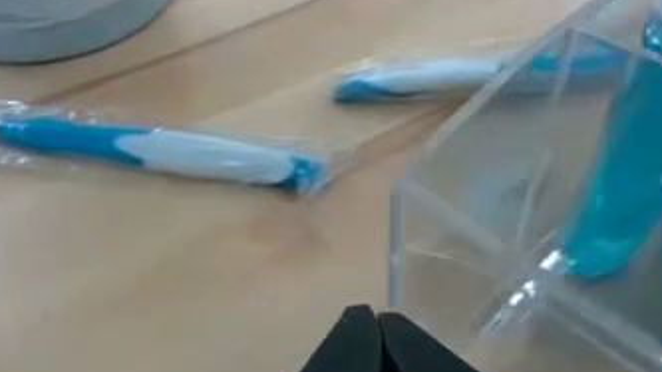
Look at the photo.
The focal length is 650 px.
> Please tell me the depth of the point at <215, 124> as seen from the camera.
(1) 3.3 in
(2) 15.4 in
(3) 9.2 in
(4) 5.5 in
3
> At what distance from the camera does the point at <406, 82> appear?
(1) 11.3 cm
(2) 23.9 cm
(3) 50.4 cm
2
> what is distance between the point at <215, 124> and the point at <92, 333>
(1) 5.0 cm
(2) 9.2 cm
2
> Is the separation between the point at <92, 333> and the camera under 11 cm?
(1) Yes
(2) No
2
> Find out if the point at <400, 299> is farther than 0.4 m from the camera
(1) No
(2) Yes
1
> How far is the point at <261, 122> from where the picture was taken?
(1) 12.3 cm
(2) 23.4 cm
2
